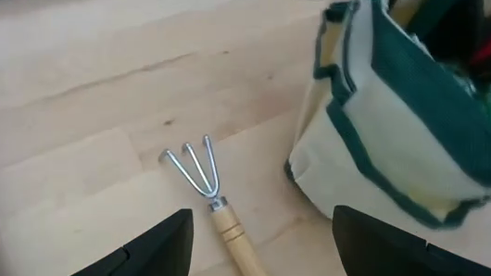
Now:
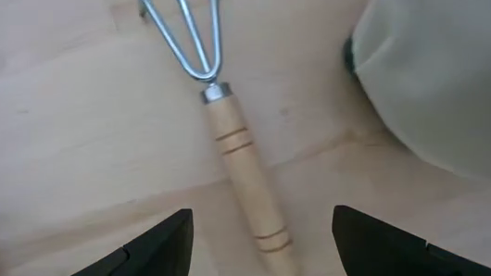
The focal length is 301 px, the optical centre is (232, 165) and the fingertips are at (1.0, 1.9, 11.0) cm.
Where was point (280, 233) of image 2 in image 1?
out of view
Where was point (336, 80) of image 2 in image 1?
[284, 186]
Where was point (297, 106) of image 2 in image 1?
[263, 205]
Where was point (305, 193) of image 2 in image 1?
[281, 260]
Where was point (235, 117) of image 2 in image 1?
[232, 217]
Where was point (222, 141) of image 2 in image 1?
[226, 233]
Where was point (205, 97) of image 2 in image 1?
[211, 208]
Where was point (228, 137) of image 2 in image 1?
[229, 230]
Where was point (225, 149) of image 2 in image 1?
[228, 238]
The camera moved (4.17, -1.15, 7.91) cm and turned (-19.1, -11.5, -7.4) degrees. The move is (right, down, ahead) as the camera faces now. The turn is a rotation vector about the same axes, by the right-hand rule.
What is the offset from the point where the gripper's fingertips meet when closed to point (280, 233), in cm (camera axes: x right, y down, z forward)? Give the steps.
Match in image 1: out of view, so can't triangulate
Estimated depth ≈ 14.5 cm
Right of the camera = (x - centre x) × depth / focal length = (280 - 232) × 14.5 / 301 = 2.3 cm
Down from the camera = (y - centre y) × depth / focal length = (233 - 165) × 14.5 / 301 = 3.3 cm
Offset = (right, down, depth) - fingertips = (2.3, 3.3, 14.5) - (1.0, 1.9, 11.0) = (1.3, 1.4, 3.5) cm
Between the fingers? no
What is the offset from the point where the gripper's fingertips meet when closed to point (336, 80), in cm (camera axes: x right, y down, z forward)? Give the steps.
Match in image 1: (284, 186)
Lens distortion: small, but the shift is too small to rely on once the turn is undone
Estimated depth ≈ 15.5 cm
Right of the camera = (x - centre x) × depth / focal length = (336 - 232) × 15.5 / 301 = 5.4 cm
Down from the camera = (y - centre y) × depth / focal length = (80 - 165) × 15.5 / 301 = -4.4 cm
Offset = (right, down, depth) - fingertips = (5.4, -4.4, 15.5) - (1.0, 1.9, 11.0) = (4.4, -6.3, 4.5) cm
Between the fingers? no
